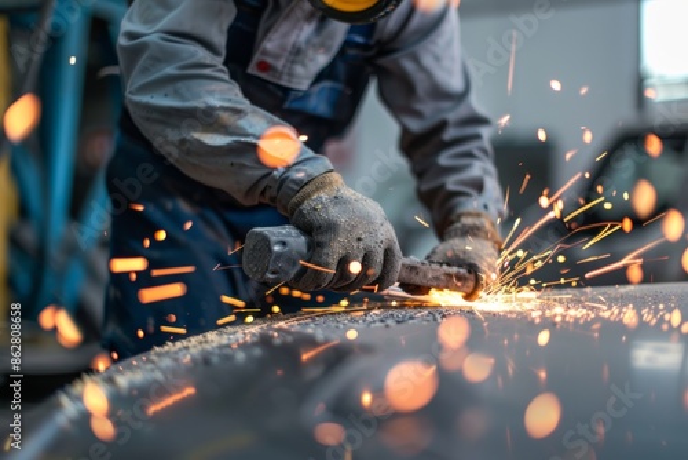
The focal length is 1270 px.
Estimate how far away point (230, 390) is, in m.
1.065
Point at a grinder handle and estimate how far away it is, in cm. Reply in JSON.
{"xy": [275, 254], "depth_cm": 133.0}
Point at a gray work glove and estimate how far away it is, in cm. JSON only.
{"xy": [344, 237], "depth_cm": 142.1}
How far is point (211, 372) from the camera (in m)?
1.094
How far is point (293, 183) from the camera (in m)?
1.515
